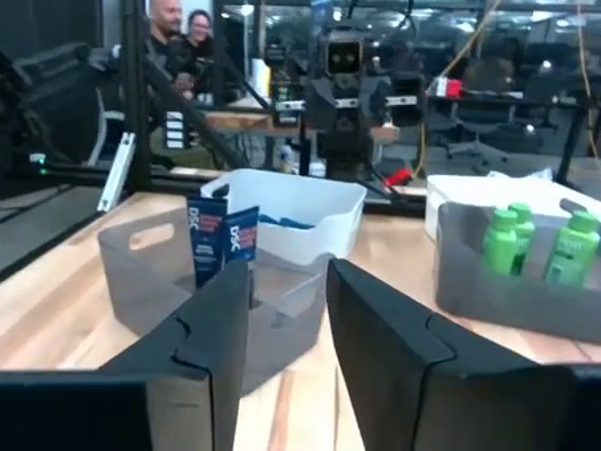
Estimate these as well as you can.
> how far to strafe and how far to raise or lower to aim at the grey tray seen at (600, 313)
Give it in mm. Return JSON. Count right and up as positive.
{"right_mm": 304, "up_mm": -171}
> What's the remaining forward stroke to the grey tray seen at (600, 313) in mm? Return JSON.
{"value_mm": 236}
